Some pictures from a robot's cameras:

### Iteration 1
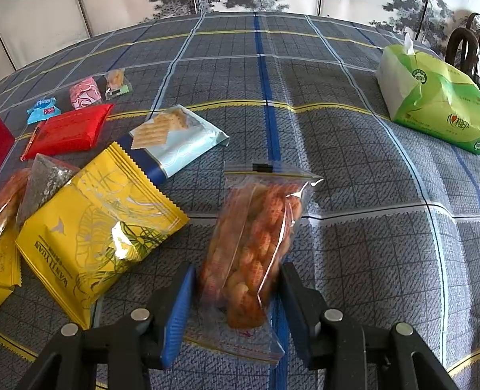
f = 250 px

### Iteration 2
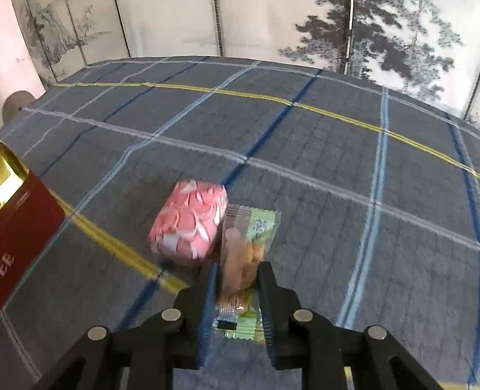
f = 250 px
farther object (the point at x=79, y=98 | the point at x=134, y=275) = the point at x=79, y=98
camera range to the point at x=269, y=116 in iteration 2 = 9.3 inches
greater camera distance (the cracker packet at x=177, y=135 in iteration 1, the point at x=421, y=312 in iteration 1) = the cracker packet at x=177, y=135 in iteration 1
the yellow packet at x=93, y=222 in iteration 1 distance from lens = 4.5 inches
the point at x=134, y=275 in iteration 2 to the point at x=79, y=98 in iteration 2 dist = 15.4 inches
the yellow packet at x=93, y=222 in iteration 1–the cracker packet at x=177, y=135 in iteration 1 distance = 3.3 inches
